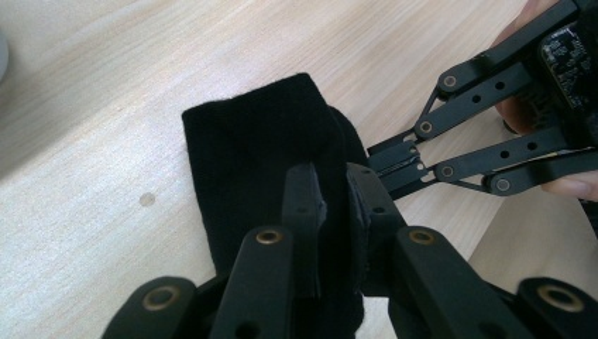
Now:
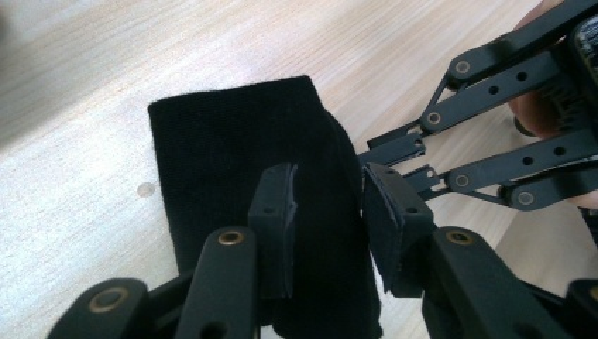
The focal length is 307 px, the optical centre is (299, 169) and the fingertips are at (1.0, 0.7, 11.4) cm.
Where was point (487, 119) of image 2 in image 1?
[479, 119]
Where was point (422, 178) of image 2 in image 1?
[412, 171]
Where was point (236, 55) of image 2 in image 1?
[225, 71]
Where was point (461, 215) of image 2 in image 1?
[452, 202]
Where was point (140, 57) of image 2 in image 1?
[136, 78]
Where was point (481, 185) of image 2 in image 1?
[464, 175]
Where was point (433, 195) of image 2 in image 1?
[423, 185]
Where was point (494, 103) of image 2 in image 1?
[477, 111]
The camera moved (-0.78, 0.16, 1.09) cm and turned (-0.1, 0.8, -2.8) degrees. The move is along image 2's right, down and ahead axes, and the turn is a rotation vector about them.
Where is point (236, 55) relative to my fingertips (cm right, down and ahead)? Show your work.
Same point in image 1: (225, 71)
Lens distortion: small
With the camera's turn undone = (225, 71) rotated by (0.1, -0.8, 2.8) degrees = (225, 66)
Parallax in x = 225 - 236 = -11 px
Pixels from centre = 225 - 299 = -74 px
Depth = (focal length * move right - pixels from centre * move ahead) / parallax = (307 * (-0.78) - (-74) * 1.09) / (-11) = (-239.46 - (-80.66)) / (-11) = -158.8 / (-11) = 14.4 cm
Right of the camera = (x - centre x) * depth / focal length = (236 - 299) * 14.4 / 307 = -3.0 cm
Down from the camera = (y - centre y) * depth / focal length = (55 - 169) * 14.4 / 307 = -5.3 cm
From the fingertips = (right, down, depth) - fingertips = (-3.0, -5.3, 14.4) - (1.0, 0.7, 11.4) = (-4.0, -6.0, 3.0) cm
Between the fingers? no
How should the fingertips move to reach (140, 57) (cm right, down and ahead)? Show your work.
Same point in image 1: (136, 78)
Lens distortion: small
With the camera's turn undone = (136, 78) rotated by (0.1, -0.8, 2.8) degrees = (135, 69)
Parallax in y = 69 - 57 = 12 px
Pixels from centre = 69 - 169 = -100 px
Depth = (focal length * move down - pixels from centre * move ahead) / parallax = (307 * 0.16 - (-100) * 1.09) / 12 = (49.12 - (-109)) / 12 = 158.12 / 12 = 13.2 cm
Right of the camera = (x - centre x) * depth / focal length = (140 - 299) * 13.2 / 307 = -6.8 cm
Down from the camera = (y - centre y) * depth / focal length = (57 - 169) * 13.2 / 307 = -4.8 cm
From the fingertips = (right, down, depth) - fingertips = (-6.8, -4.8, 13.2) - (1.0, 0.7, 11.4) = (-7.8, -5.5, 1.8) cm
Between the fingers? no
